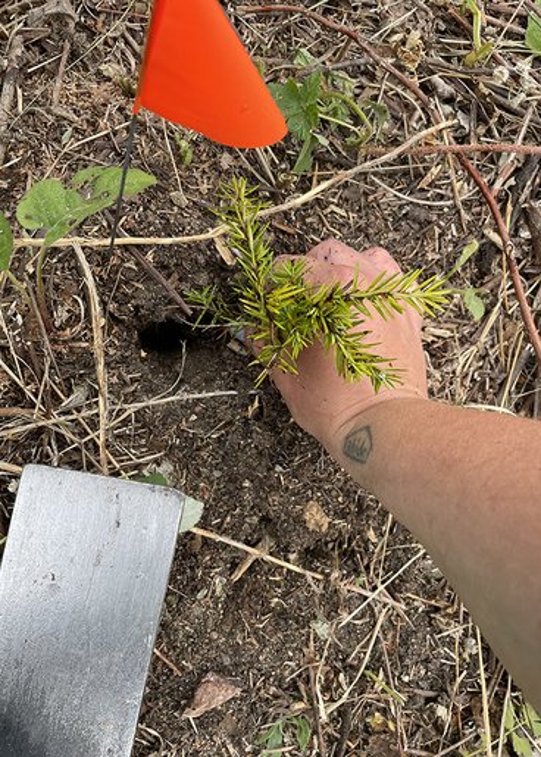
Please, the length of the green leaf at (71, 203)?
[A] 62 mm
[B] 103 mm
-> [B] 103 mm
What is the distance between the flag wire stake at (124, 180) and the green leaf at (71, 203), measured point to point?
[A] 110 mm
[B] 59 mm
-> [B] 59 mm
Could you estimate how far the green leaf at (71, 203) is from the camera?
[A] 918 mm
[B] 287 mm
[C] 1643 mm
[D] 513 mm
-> [A] 918 mm
